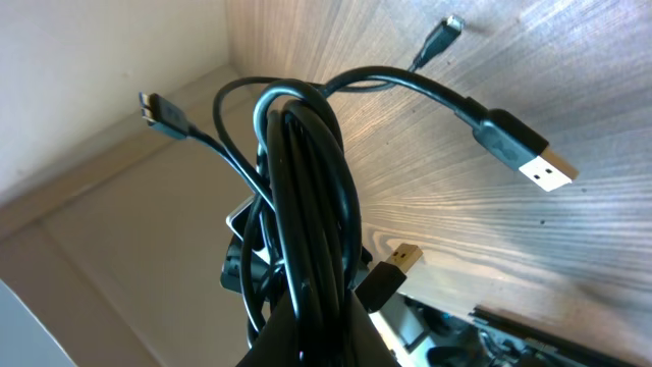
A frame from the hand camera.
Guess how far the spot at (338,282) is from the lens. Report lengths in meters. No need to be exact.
0.08
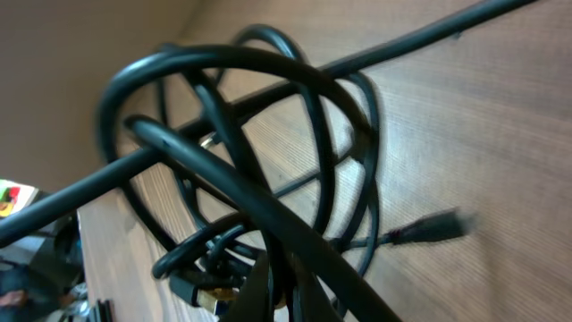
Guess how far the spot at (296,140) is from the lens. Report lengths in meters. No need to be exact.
0.34
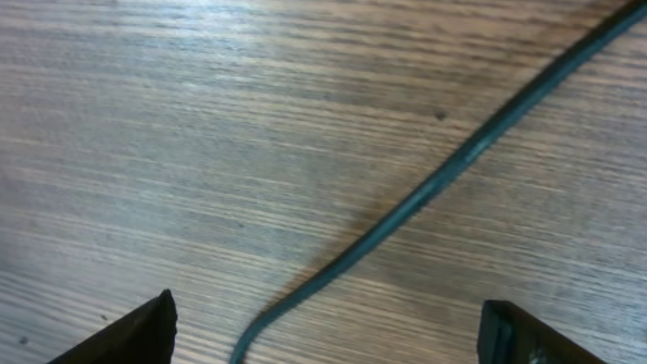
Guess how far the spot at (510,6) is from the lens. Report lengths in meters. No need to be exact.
0.11
